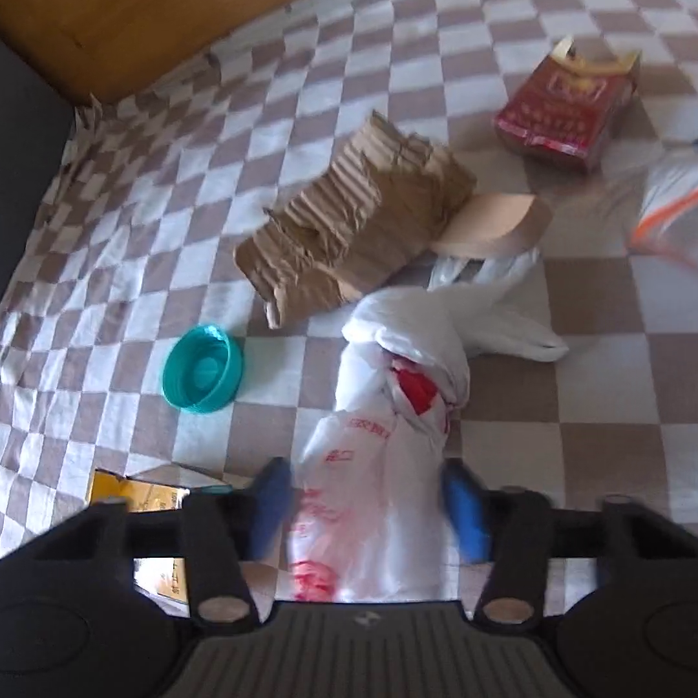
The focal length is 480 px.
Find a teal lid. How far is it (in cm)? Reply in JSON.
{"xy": [202, 368], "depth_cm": 26.4}
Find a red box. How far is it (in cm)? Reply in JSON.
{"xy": [568, 105], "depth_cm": 20.6}
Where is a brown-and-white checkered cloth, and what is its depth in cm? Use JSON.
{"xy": [657, 435], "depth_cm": 15.7}
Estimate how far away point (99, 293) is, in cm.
36.6
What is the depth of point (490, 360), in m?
0.199
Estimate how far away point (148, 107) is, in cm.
51.3
